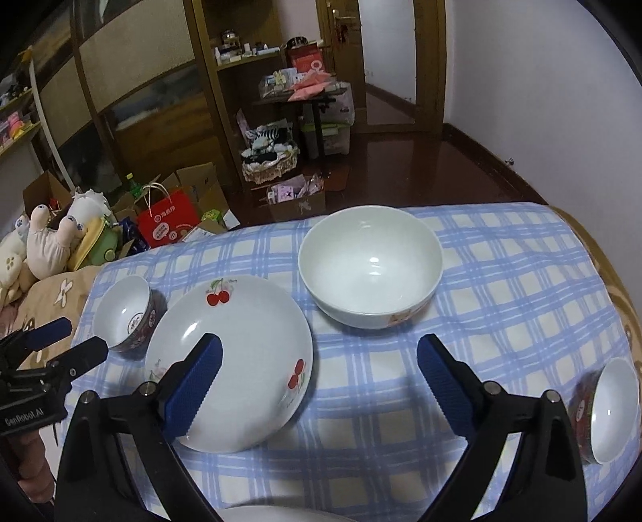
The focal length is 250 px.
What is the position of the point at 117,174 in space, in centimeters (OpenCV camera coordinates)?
(-125.5, -56.8, 106.4)

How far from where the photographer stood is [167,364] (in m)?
0.22

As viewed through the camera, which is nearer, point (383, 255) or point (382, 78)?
point (383, 255)

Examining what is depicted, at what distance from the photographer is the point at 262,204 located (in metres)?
1.13

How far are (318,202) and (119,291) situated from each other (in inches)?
33.46

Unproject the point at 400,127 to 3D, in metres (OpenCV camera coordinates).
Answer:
(0.623, -1.075, 1.637)

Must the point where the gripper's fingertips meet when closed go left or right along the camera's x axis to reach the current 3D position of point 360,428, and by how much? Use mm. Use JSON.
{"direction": "right", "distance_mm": 32}

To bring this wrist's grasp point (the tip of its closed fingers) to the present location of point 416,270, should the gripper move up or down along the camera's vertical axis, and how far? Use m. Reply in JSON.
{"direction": "up", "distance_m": 0.032}

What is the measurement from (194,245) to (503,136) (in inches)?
65.61

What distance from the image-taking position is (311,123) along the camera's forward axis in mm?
1233

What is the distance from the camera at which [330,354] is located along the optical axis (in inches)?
8.55

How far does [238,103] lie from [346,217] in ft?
3.96

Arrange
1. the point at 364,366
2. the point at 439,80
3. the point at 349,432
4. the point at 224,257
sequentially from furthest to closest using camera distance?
the point at 439,80, the point at 224,257, the point at 364,366, the point at 349,432

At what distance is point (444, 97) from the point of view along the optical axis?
55.50 inches

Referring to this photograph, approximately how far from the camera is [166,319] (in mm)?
240

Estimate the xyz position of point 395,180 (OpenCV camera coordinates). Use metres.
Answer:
(0.403, -0.461, 1.226)

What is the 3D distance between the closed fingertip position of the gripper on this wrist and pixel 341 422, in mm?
104

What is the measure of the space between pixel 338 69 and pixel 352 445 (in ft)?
5.98

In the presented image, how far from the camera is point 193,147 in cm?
105.6

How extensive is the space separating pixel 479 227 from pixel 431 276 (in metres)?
0.15

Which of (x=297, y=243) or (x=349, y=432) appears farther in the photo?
(x=297, y=243)

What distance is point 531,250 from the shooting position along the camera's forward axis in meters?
0.24

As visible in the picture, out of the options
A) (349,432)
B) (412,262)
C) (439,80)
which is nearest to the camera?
(349,432)

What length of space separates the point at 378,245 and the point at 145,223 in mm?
866

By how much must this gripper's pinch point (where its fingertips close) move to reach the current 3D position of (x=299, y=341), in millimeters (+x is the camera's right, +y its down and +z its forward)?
(-20, 31, 84)

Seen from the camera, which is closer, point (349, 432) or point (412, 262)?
point (349, 432)

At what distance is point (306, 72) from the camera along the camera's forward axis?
868 millimetres
